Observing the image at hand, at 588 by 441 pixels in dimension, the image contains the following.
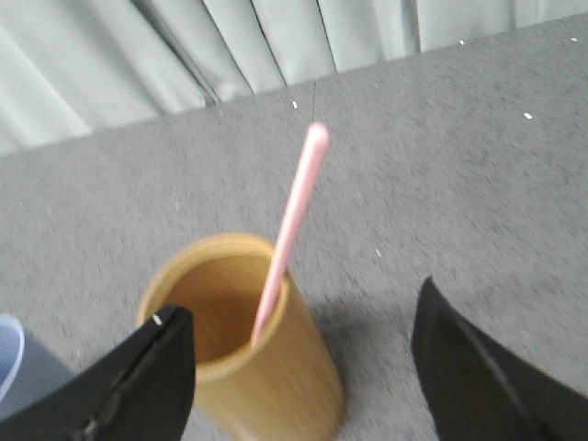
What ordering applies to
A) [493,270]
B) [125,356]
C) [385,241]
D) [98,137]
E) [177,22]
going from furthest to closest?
[98,137], [177,22], [385,241], [493,270], [125,356]

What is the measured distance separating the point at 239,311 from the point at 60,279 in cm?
28.5

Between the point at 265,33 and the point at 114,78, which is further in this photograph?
the point at 114,78

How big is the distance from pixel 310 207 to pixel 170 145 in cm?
25.2

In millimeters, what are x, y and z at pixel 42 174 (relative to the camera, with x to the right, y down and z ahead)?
(-356, -51, 655)

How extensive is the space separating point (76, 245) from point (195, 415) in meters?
0.277

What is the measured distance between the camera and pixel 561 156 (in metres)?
0.394

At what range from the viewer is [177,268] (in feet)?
0.837

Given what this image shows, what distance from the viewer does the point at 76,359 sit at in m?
0.401

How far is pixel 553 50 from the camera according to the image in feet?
1.632

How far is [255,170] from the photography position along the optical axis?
0.512m

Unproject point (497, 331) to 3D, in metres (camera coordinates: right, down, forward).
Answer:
(0.138, 0.081, 0.306)

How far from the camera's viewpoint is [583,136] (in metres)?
0.402

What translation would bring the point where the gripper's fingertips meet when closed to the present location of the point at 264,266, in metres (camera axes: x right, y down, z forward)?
(-0.018, 0.000, 0.139)

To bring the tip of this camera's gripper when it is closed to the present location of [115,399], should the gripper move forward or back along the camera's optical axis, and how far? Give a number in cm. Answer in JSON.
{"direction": "back", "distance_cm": 4.3}

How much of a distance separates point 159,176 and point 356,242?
0.284 metres

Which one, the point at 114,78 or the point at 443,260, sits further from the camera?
the point at 114,78

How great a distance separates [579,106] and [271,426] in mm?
398

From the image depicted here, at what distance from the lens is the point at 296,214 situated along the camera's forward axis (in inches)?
7.67

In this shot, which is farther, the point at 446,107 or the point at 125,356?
the point at 446,107

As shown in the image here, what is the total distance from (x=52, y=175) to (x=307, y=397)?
54.6cm

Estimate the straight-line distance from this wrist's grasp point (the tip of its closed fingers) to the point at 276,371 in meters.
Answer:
0.114

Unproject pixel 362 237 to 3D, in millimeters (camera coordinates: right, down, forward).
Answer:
(63, 24, 398)

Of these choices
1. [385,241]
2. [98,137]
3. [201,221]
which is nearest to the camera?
[385,241]

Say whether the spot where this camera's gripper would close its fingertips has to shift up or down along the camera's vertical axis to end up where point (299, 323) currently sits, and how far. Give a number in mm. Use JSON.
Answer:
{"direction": "down", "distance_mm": 26}

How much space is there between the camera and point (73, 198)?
58.7 centimetres

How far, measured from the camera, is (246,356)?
8.00 inches
